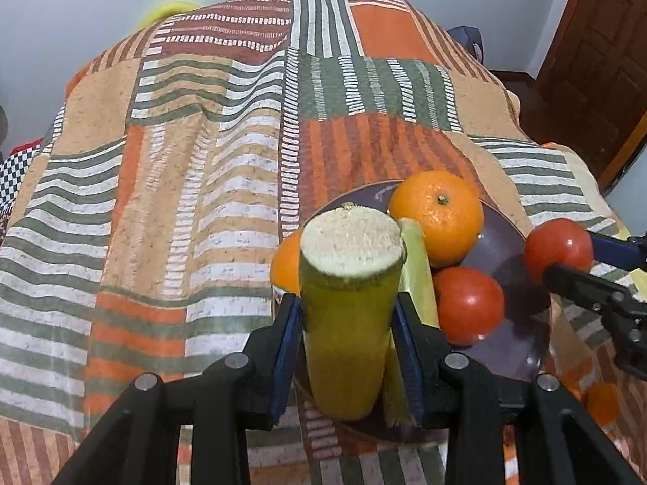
**What's the distance from my viewpoint to the upright yellow-green cane stalk at (348, 302) in cm? A rough figure will do.**
9

**The upright yellow-green cane stalk at (348, 302) — how wide is it in reality in cm? A rough figure will do.**
3

**Please report the distance between the lens and the dark plate at (505, 251). I need it in cm. A rough figure will do.**
22

**How far off is the dark plate at (505, 251) from the upright yellow-green cane stalk at (348, 302) in cm? A rough figure will do.**
17

